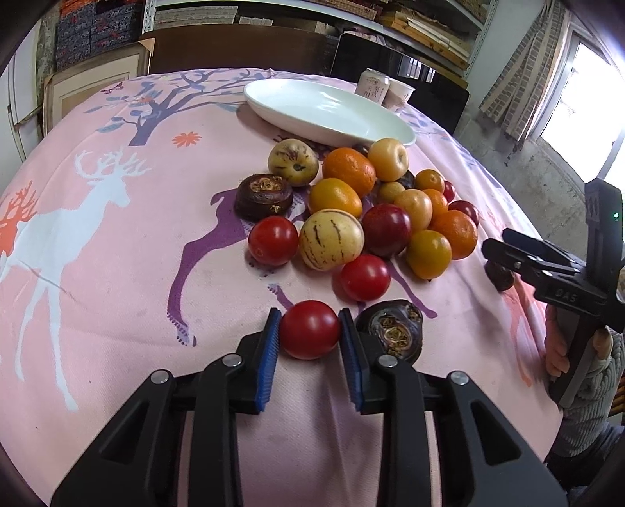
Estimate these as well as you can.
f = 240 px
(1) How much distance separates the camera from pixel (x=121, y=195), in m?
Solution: 0.150 meters
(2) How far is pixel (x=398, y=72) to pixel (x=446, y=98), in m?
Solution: 1.459 meters
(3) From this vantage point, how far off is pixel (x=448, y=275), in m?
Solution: 0.187 meters
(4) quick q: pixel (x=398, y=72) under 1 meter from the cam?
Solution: no
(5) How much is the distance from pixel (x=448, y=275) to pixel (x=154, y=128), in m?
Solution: 0.360 meters
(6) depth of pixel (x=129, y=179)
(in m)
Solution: 0.163 meters
